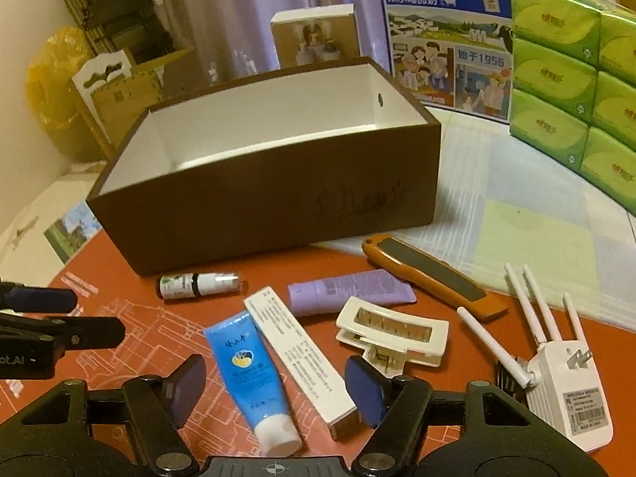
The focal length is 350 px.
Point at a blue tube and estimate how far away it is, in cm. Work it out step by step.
Position in the image: (251, 377)
Edge pixels: (233, 398), (279, 376)
Size in the image = sqrt((279 - 233)^2 + (398 - 376)^2) = 51 px
Real size ≈ 3.9 cm
Distance = focal length * real size / size in the image = 350 * 3.9 / 51 = 26.8 cm
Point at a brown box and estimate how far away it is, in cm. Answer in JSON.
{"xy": [320, 151], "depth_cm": 27.3}
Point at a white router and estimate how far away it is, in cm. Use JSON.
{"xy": [562, 383], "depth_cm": 16.4}
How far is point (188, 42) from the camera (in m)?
1.560
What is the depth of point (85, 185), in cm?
128.0
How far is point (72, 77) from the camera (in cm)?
108.2
